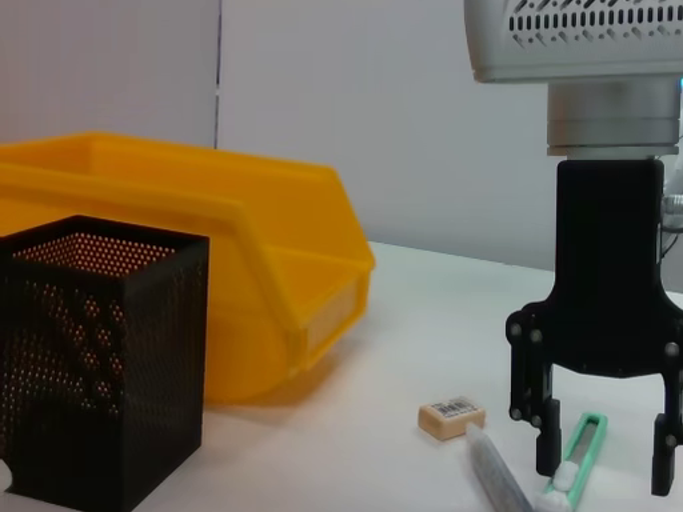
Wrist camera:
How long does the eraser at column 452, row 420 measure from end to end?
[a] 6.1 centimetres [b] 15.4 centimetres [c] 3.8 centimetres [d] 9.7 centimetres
c
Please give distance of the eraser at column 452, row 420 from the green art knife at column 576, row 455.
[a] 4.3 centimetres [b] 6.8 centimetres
b
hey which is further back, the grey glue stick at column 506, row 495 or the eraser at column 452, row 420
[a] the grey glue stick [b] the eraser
b
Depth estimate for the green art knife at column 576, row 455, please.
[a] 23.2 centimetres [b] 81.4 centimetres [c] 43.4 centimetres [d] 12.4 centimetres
c
